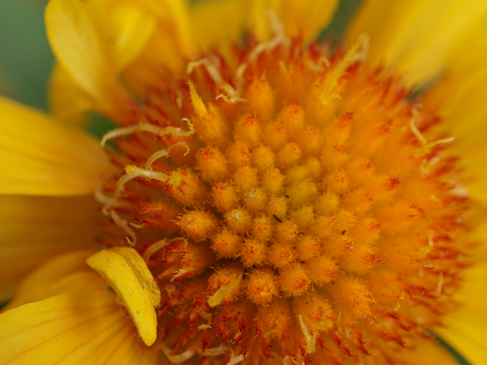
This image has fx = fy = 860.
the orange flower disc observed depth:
6.1 cm
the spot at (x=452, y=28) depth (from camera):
7.6 cm
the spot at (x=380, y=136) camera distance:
6.4 cm
